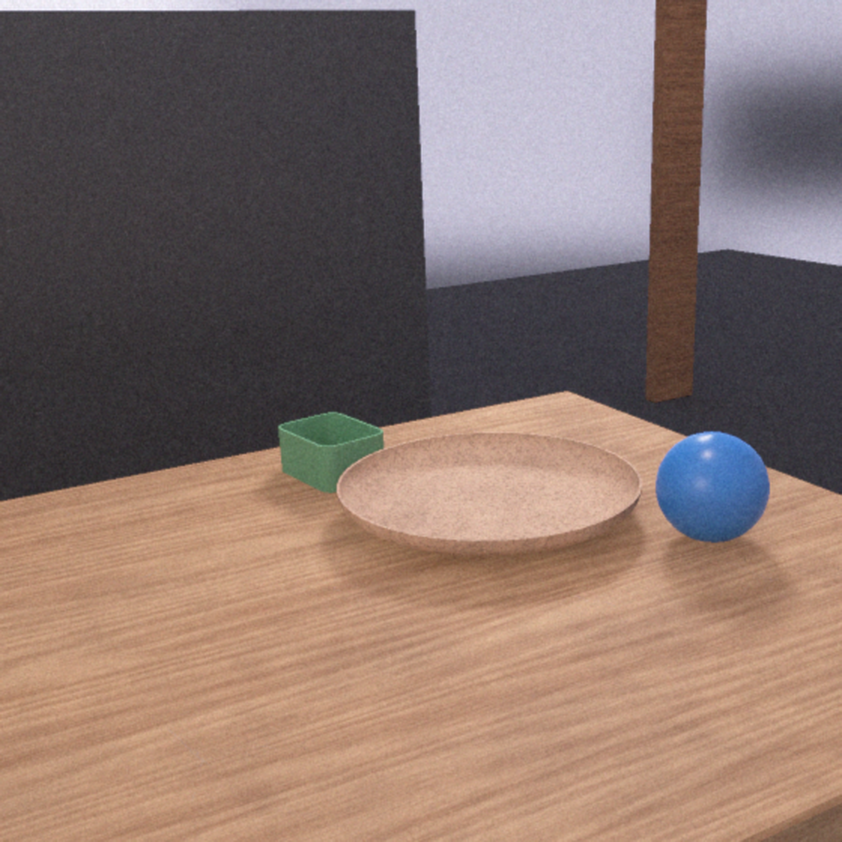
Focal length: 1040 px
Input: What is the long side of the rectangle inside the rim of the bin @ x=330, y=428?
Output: Around 7.0 cm
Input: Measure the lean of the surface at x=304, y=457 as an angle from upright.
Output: Around 0°
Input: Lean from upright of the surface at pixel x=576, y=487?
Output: Around 90°
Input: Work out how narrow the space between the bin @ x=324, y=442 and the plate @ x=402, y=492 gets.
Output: Around 0.4 cm
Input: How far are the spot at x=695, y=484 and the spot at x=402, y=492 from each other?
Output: Around 20.8 cm
